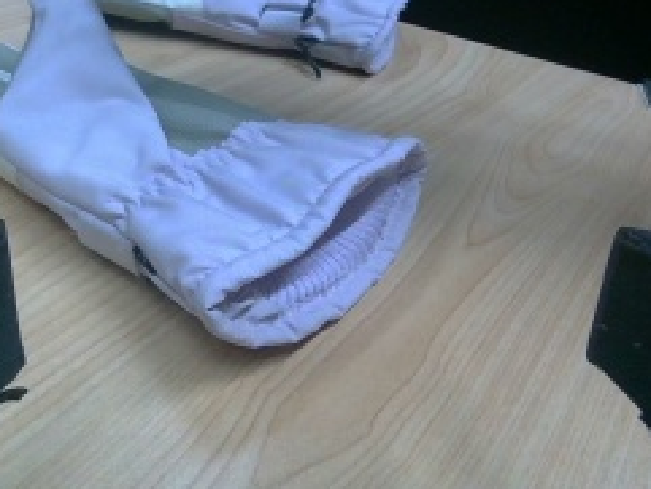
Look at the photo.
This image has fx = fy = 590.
In the actual world, point x=55, y=420 is how far from point x=455, y=82?
Answer:
30.3 cm.
Find a glove. Give the pixel, then the depth in cm.
Answer:
x=122, y=131, 19.8 cm
How much extra distance from the camera does point x=201, y=14 have compared with point x=352, y=339?
Answer:
17.7 cm.
